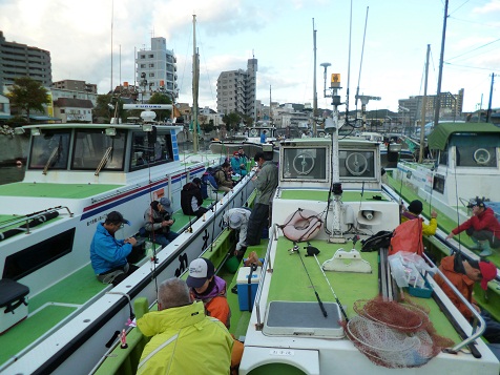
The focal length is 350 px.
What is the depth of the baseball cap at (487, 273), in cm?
320.0
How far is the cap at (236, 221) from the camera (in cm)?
520.0
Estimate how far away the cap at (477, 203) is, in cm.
515.0
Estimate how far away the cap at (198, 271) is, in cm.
252.0
